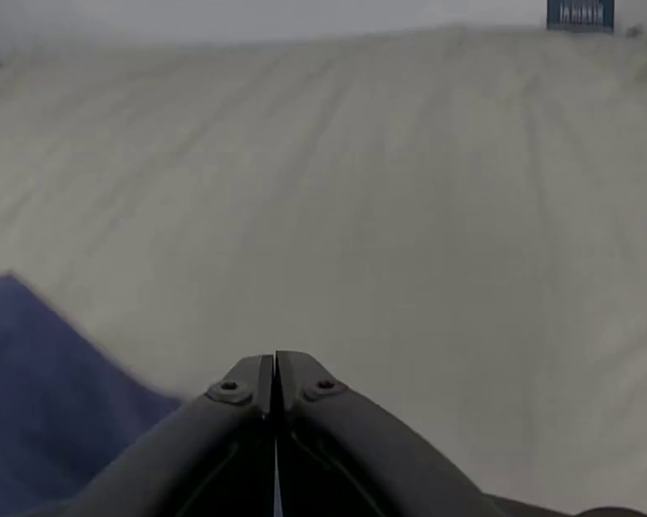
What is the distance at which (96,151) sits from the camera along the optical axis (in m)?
0.543

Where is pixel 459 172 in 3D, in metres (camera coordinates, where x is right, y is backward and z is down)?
(0.134, -0.446, -0.081)

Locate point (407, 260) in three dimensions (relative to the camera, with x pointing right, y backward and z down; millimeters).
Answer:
(63, -357, 2)

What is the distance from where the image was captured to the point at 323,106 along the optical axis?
607 mm

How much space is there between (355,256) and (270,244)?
0.072 metres

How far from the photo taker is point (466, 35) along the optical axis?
88.8 centimetres

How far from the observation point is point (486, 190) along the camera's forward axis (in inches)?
16.41

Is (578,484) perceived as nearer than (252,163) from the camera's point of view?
Yes

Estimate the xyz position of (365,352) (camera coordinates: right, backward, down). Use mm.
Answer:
(26, -295, 59)

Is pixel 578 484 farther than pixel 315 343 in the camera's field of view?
No

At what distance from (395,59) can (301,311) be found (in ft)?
1.978

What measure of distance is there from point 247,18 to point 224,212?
0.856 meters

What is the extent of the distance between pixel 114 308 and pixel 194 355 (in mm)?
83

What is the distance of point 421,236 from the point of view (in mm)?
376

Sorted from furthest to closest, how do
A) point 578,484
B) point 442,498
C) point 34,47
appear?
point 34,47
point 578,484
point 442,498

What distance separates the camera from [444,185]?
0.430 meters

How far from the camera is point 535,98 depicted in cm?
56.9

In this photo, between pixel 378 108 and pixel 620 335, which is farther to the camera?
pixel 378 108

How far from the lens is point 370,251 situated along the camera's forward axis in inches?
14.49

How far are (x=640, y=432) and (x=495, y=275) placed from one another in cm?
15.4

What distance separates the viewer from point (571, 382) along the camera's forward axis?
0.847 ft

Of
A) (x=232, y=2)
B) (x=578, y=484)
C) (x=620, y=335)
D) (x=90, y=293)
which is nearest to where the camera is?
(x=578, y=484)

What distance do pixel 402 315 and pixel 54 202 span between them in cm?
37.8
